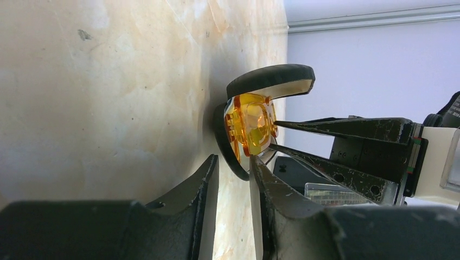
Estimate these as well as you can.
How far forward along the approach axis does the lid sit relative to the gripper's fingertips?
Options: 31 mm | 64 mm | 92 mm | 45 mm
45 mm
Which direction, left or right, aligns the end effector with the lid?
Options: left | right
right
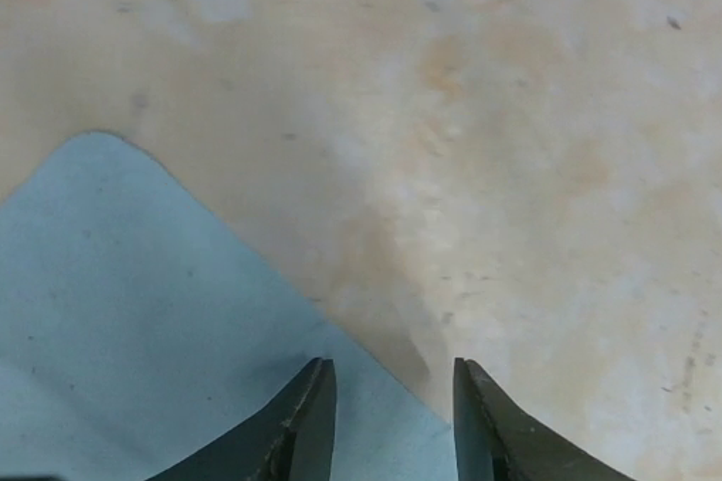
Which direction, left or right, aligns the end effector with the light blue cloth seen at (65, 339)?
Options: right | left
left
